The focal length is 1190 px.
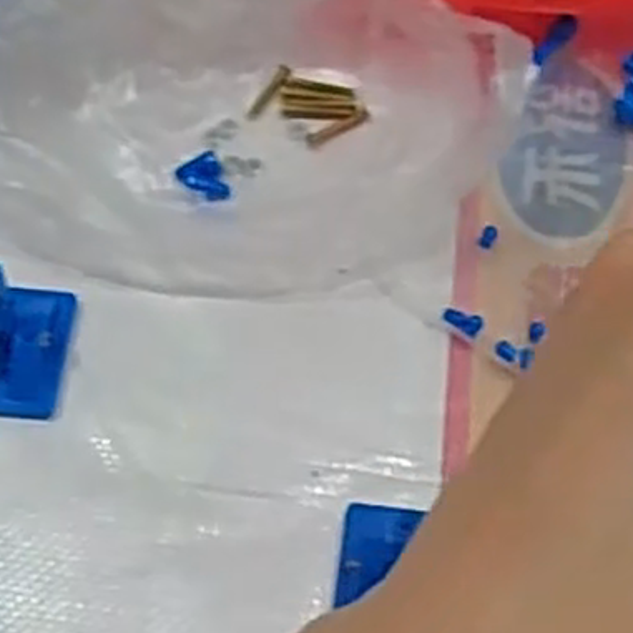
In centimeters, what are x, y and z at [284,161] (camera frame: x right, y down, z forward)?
(-1.1, -5.6, 43.2)

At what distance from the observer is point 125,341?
393 mm

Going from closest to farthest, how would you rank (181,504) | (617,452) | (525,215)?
(617,452) → (181,504) → (525,215)

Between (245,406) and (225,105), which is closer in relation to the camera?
(245,406)

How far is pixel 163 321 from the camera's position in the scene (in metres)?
0.40

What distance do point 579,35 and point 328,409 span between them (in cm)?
19.0

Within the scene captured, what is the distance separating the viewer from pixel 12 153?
0.39 meters

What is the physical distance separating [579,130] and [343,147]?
89mm

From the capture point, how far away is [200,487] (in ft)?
1.22

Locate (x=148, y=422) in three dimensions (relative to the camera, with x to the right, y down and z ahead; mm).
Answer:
(-53, 33, 380)

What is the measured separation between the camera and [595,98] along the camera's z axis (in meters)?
0.45

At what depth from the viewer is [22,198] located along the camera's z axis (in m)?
0.39

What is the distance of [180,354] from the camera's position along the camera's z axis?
15.39 inches

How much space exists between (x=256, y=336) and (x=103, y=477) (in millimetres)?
66

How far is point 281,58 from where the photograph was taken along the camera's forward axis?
0.46 meters

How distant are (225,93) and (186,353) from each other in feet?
0.36

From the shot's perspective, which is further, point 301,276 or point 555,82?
point 555,82

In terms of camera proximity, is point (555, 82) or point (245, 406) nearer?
point (245, 406)

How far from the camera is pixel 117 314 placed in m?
0.40

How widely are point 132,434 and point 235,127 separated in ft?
0.42

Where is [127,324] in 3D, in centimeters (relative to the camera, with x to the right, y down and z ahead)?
(-6.2, 0.3, 39.6)

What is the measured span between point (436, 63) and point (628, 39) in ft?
0.28

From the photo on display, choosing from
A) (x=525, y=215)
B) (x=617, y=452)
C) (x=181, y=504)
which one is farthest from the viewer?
(x=525, y=215)
